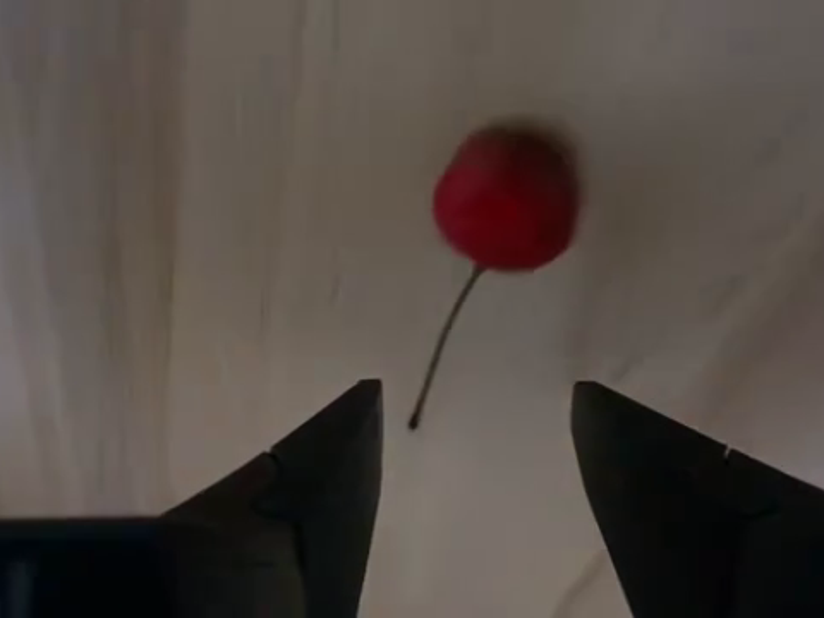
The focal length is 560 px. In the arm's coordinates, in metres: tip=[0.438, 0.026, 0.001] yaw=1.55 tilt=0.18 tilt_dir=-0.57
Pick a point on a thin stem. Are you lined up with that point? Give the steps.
Thin stem: at (445, 332)
Spot straight below the gripper: (480, 379)
Offset right in the image ≈ -0.007 m
Offset up in the image ≈ 0.012 m
Image right, in the arm's axes = (cos(yaw), sin(yaw)) = (cos(1.55), sin(1.55)) = (0.021, 1.000)
Image up, in the arm's axes = (-sin(yaw), cos(yaw)) = (-1.000, 0.021)
Move = offset right * image right + offset up * image up = -0.007 * (0.021, 1.000) + 0.012 * (-1.000, 0.021) = (-0.012, -0.007) m
Goal = tip + move = (0.438, 0.026) + (-0.012, -0.007) = (0.426, 0.019) m
Length of the move = sqrt((-0.012)^2 + (-0.007)^2) = 0.014 m
Lined up (within 0.02 m)? 0.014 < 0.02, so yes
